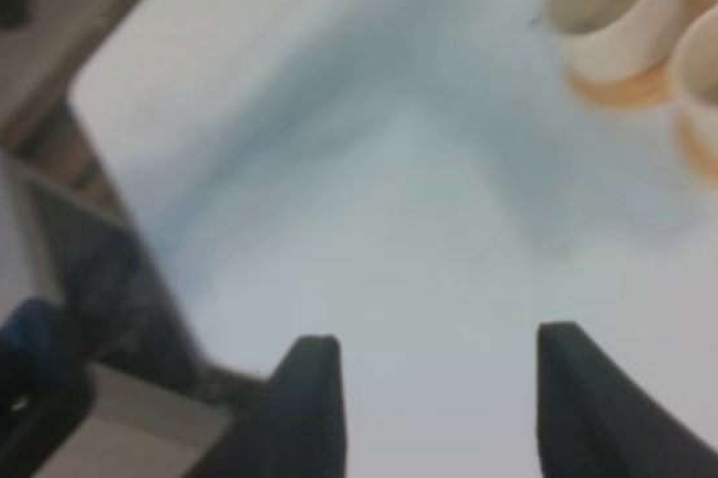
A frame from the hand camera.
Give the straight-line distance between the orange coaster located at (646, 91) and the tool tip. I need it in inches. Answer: about 11.9 in
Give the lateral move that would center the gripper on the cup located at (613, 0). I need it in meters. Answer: 0.109 m to the right
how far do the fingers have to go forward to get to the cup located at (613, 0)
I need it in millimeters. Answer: about 300 mm
